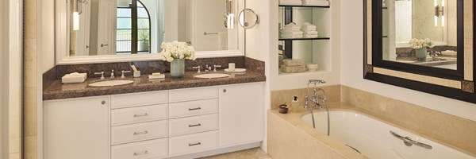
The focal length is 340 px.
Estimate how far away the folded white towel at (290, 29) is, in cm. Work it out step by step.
Opposite edges: (283, 29), (301, 31)
Physical size ≈ 18.1 cm
Size in the image = √((301 - 283)² + (31 - 29)²) = 18 px
Depth = focal length × physical size / size in the image = 340 × 18.1 / 18 = 341.9 cm
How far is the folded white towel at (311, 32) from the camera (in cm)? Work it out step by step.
Opposite edges: (303, 32), (318, 32)
Physical size ≈ 14.8 cm
Size in the image = 318 - 303 = 15 px
Depth = focal length × physical size / size in the image = 340 × 14.8 / 15 = 335.5 cm
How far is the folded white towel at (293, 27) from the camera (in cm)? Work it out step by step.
Opposite edges: (283, 26), (300, 26)
Physical size ≈ 16.1 cm
Size in the image = 300 - 283 = 17 px
Depth = focal length × physical size / size in the image = 340 × 16.1 / 17 = 322.0 cm
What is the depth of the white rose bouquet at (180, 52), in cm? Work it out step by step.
Opposite edges: (160, 53), (195, 50)
Physical size ≈ 32.4 cm
Size in the image = √((195 - 160)² + (53 - 50)²) = 35 px
Depth = focal length × physical size / size in the image = 340 × 32.4 / 35 = 314.7 cm
